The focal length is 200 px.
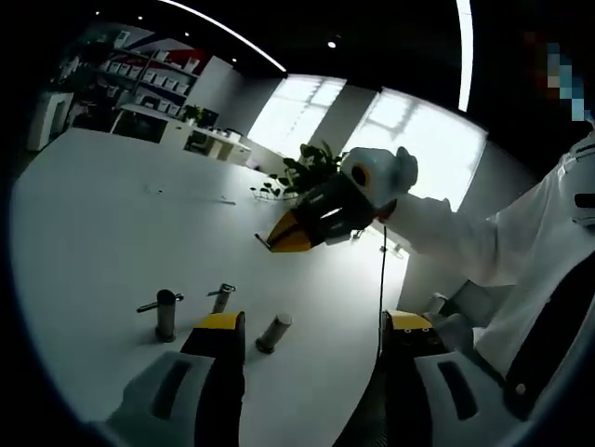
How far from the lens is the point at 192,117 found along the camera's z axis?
232.8 cm

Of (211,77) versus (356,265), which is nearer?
(356,265)

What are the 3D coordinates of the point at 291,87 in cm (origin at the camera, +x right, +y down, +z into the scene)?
(-41.0, -297.5, 340.0)

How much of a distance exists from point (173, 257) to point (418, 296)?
254.8 cm

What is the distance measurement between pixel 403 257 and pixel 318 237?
4.622 feet

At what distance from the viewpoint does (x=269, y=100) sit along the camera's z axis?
3605 mm

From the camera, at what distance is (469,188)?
1800 mm

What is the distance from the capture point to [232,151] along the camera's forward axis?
2824mm

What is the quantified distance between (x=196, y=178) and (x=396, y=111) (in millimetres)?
2831

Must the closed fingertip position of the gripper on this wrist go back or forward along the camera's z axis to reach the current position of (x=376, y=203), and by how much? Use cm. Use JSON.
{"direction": "forward", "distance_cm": 10.0}

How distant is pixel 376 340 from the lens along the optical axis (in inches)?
13.40

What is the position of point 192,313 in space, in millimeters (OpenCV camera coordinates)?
(-149, 109, 200)

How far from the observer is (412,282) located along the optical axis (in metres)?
2.155

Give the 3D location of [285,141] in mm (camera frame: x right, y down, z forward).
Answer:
(-454, -1574, 3336)

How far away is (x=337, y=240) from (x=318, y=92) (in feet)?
12.407

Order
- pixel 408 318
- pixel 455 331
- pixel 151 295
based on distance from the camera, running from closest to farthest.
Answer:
1. pixel 408 318
2. pixel 151 295
3. pixel 455 331

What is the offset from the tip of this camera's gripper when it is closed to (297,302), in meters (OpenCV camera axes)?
(-0.029, 0.078, 0.226)

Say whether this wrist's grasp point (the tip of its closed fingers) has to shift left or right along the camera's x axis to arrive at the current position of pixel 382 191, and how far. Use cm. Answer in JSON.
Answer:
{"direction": "right", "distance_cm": 7.5}

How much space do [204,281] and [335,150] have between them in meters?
2.800

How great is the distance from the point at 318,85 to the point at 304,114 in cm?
71.2

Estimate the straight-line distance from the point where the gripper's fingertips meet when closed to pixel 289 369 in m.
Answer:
0.153

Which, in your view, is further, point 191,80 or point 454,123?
point 191,80

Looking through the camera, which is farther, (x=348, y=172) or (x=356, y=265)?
(x=356, y=265)

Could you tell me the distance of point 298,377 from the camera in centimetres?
19.6

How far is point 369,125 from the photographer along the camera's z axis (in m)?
2.529

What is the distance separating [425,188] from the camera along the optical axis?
2149 mm

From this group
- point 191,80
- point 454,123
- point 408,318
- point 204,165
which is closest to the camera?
point 408,318
